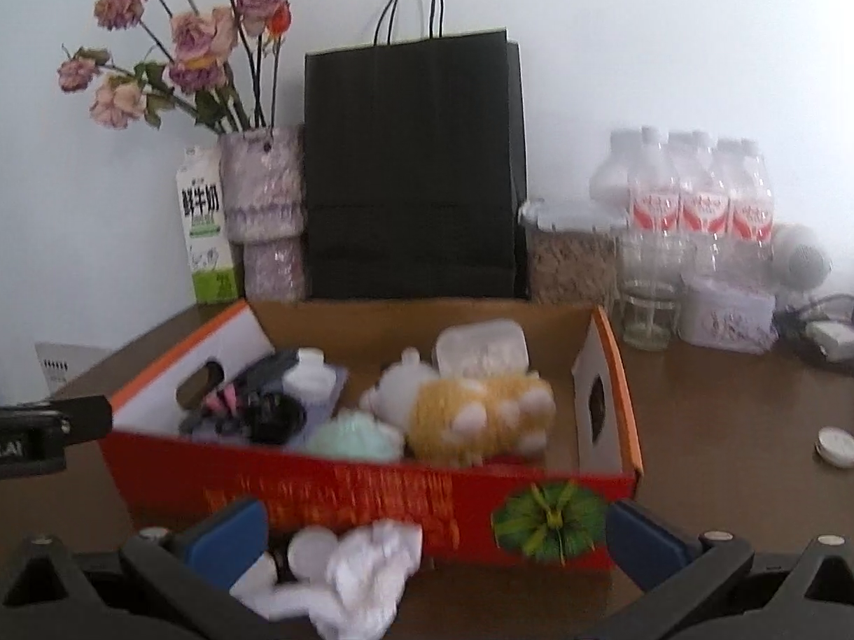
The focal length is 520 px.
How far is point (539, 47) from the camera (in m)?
0.54
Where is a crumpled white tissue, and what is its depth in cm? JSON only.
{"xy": [360, 574], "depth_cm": 24.3}
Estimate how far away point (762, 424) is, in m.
0.38
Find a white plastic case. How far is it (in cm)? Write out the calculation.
Pixel: (483, 347)
Edges: (434, 354), (526, 343)
Size in the image = sqrt((526 - 434)^2 + (354 - 343)^2) = 93 px
Actual size: about 6.6 cm
Distance from the camera = focal length * actual size / size in the image = 520 * 6.6 / 93 = 36.9 cm
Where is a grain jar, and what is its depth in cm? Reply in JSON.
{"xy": [570, 259], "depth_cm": 54.4}
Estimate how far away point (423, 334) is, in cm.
46.0
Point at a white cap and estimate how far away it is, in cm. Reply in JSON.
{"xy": [311, 550], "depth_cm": 26.6}
